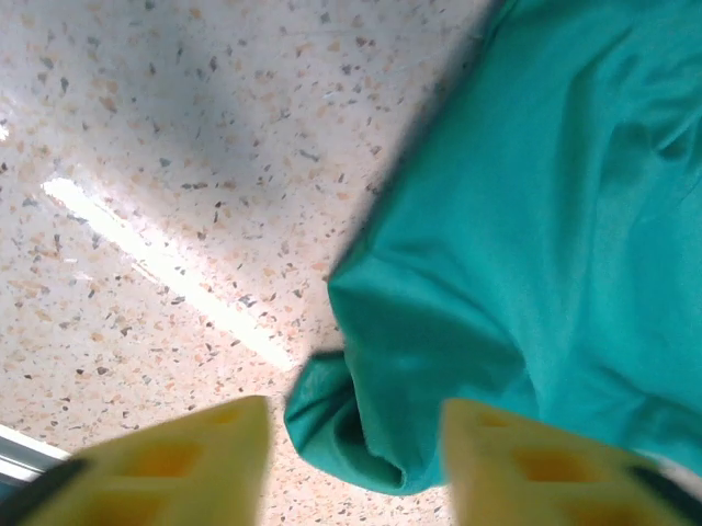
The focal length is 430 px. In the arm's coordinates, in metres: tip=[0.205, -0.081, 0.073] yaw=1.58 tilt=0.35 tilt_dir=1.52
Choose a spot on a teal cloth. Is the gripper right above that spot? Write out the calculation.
Teal cloth: at (522, 274)
Where the gripper would land: (293, 277)
Offset right in the image ≈ 0.085 m
Offset up in the image ≈ -0.007 m
Image right, in the arm's axes = (cos(yaw), sin(yaw)) = (cos(1.58), sin(1.58)) = (-0.009, 1.000)
Image up, in the arm's axes = (-sin(yaw), cos(yaw)) = (-1.000, -0.009)
Move = offset right * image right + offset up * image up = 0.085 * (-0.009, 1.000) + (-0.007) * (-1.000, -0.009) = (0.006, 0.085) m
New position = tip + move = (0.205, -0.081) + (0.006, 0.085) = (0.211, 0.004) m
Length of the move = sqrt(0.006^2 + 0.085^2) = 0.085 m
Lined up (within 0.02 m)? 0.085 >= 0.02, so no
